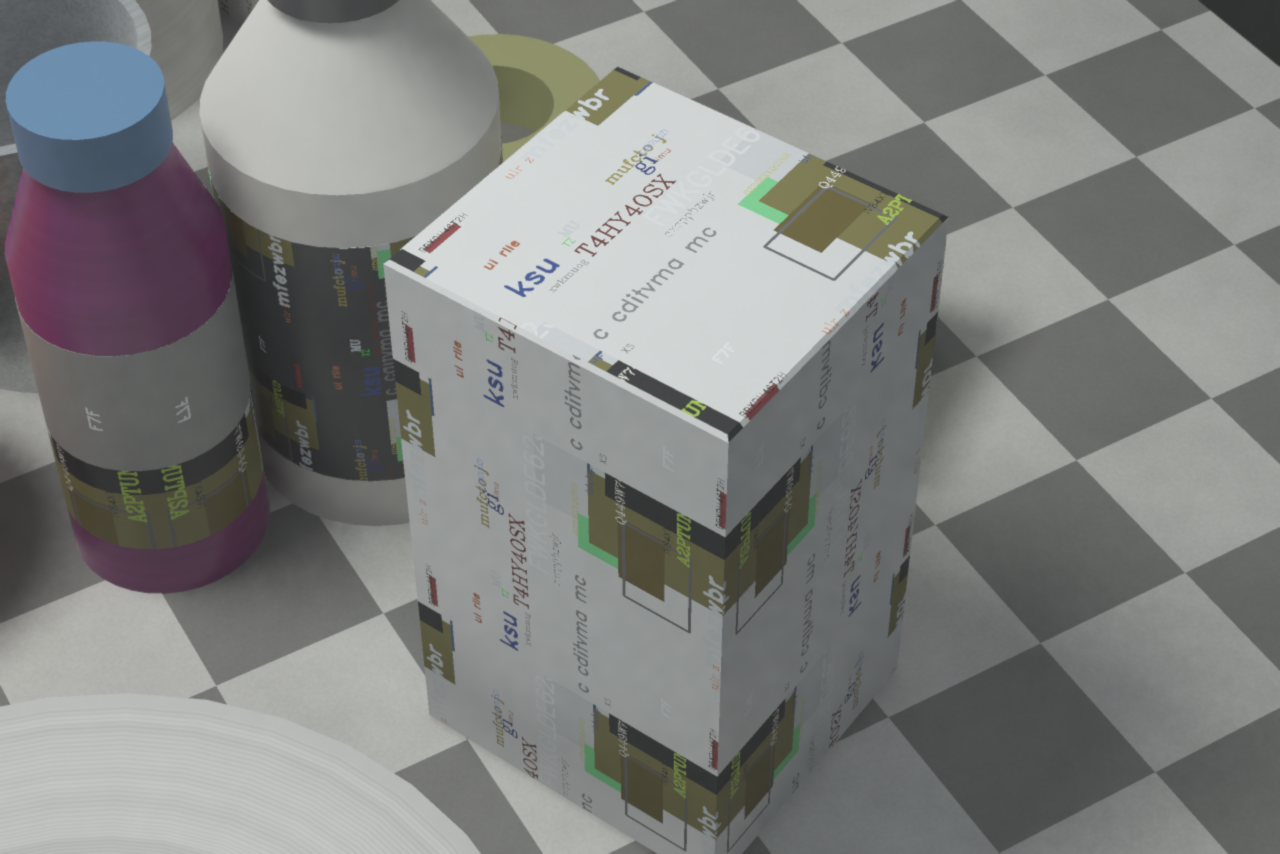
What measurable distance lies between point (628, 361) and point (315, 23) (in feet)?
0.38

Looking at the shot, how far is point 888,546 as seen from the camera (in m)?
0.50

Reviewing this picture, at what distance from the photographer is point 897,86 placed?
0.68m

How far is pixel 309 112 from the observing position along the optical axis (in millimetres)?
496

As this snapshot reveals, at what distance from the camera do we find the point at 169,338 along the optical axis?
505mm

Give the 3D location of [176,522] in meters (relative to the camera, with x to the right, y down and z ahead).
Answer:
(-0.099, 0.020, 0.541)

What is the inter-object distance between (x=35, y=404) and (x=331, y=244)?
0.12 m

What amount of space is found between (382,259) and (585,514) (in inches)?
3.61

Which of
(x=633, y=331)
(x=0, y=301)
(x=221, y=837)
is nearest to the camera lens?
(x=633, y=331)

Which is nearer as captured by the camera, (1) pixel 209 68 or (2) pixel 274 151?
(2) pixel 274 151

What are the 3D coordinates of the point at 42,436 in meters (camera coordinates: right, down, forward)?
(-0.140, 0.002, 0.590)

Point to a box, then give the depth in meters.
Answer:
(663, 457), 0.423 meters

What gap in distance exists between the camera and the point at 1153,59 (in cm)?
68.7

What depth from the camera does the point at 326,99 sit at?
0.49 meters

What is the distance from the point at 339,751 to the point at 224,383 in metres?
0.08

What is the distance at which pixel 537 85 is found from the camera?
2.146ft

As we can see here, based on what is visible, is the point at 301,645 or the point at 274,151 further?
the point at 301,645

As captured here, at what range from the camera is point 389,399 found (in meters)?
0.54
